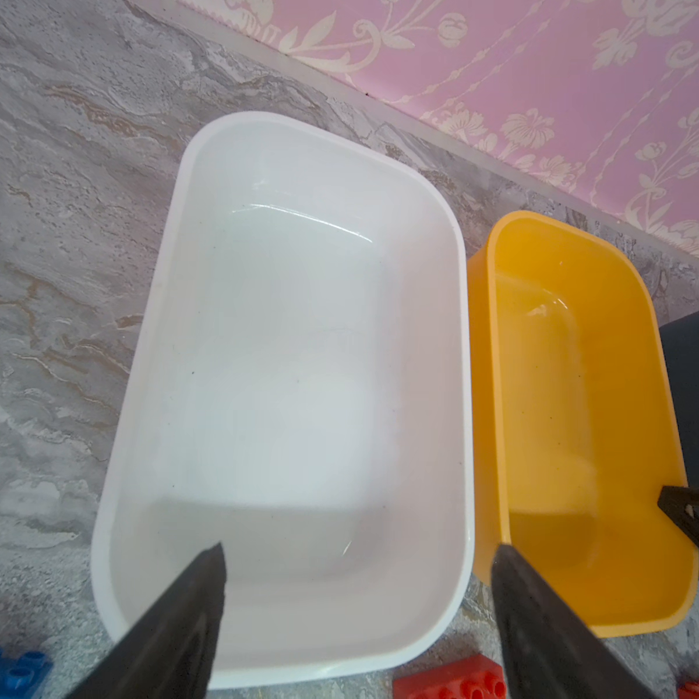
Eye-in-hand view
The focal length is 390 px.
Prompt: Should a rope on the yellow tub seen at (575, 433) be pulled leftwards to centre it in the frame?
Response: Yes

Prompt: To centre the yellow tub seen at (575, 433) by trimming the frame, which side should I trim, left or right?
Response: Left

